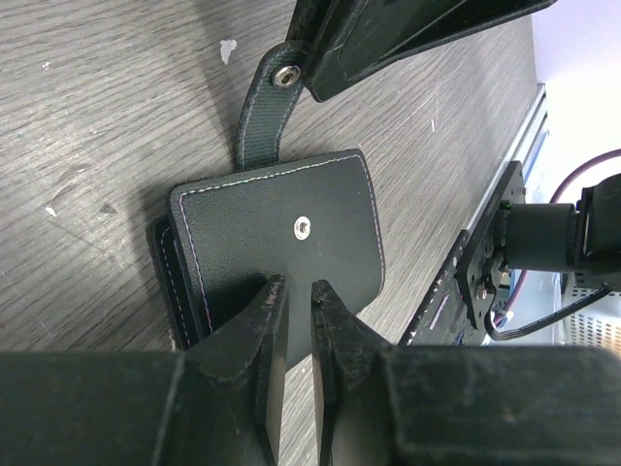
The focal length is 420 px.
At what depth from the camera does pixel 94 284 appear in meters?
0.115

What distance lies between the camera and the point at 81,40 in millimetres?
111

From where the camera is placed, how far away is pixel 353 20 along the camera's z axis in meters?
0.114

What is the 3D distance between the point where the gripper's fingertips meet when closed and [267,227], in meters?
0.023

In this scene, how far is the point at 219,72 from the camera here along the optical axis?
0.483 ft

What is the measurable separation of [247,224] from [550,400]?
11.4cm

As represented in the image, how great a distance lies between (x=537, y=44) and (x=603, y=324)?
0.472 metres

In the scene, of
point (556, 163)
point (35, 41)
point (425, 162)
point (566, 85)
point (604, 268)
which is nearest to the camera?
point (35, 41)

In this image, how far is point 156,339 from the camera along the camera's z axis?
5.16 inches

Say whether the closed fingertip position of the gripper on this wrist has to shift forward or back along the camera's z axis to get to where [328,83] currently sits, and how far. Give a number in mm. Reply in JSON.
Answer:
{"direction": "back", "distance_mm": 19}

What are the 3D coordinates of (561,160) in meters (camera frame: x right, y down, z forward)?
(0.384, -0.111, 0.642)

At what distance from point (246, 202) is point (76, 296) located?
0.057 metres

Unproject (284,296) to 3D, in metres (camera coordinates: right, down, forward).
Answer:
(-0.008, 0.020, 0.133)

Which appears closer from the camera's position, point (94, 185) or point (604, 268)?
point (94, 185)

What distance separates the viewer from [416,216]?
0.911ft

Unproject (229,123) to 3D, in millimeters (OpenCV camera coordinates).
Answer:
(-29, -40, 152)

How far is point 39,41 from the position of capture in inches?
4.05

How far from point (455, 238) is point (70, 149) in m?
0.289

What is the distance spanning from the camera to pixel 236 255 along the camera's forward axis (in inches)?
5.32

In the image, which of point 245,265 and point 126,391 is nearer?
point 126,391

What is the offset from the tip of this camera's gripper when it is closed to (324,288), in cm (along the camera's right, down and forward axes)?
(0.9, -0.2, -1.9)

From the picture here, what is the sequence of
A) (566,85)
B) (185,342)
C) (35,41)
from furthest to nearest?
(566,85)
(185,342)
(35,41)

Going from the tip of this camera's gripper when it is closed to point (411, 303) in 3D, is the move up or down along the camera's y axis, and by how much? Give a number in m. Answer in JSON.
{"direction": "down", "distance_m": 0.028}

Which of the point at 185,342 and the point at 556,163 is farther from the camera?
the point at 556,163

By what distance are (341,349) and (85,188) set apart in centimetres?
8.2

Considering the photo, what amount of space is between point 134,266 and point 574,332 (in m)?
0.848

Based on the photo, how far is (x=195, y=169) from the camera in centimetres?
14.1
